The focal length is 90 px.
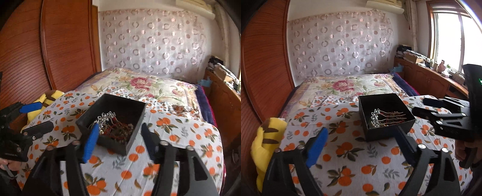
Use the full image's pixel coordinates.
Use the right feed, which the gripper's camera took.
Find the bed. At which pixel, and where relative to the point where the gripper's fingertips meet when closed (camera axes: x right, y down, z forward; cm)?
[346, 84], offset (-17.8, -25.2, 97.3)

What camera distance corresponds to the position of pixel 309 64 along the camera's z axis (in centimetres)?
167.4

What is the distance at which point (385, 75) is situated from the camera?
4.503ft

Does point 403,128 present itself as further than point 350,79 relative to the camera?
No

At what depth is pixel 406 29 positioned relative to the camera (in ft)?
5.127

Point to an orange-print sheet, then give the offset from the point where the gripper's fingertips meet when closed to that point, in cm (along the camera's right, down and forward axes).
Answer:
(355, 158), offset (-1.2, 9.0, 5.0)

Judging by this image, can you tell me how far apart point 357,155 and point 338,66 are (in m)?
1.977

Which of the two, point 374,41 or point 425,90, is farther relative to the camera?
point 374,41

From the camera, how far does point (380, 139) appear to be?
8.67 inches

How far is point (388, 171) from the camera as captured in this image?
15.0cm

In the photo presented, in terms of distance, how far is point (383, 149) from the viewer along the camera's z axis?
19.8 cm

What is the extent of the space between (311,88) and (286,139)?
35.45 inches

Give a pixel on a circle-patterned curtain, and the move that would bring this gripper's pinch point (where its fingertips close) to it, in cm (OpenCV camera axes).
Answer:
(340,43), offset (-42.6, -124.1, 147.0)

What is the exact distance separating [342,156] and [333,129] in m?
0.087

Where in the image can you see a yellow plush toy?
(266, 143)

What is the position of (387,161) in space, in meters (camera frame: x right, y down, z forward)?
(0.059, 0.131, 0.172)

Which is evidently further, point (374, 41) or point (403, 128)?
point (374, 41)

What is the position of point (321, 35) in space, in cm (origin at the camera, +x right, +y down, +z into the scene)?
(-81.0, -136.3, 139.0)

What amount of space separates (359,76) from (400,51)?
4.389 feet

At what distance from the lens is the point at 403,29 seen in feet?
5.149

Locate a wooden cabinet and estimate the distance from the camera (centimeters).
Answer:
(429, 76), 114.5 centimeters

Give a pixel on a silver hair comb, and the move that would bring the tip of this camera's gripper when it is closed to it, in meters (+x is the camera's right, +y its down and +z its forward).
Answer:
(381, 119), offset (0.057, 0.013, 0.127)

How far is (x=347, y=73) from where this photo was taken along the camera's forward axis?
6.611 feet
